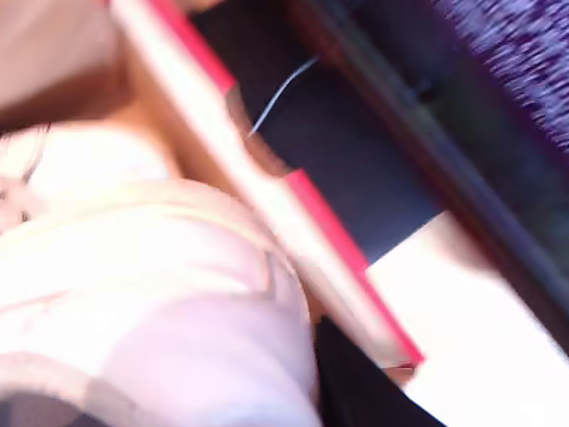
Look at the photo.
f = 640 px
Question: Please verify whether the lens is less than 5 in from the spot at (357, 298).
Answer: Nope

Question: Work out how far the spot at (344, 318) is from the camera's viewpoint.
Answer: 10 in

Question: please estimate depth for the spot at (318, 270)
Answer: 10 in

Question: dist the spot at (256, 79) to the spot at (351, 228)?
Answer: 4 in

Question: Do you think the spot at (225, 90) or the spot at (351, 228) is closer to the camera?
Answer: The spot at (225, 90)

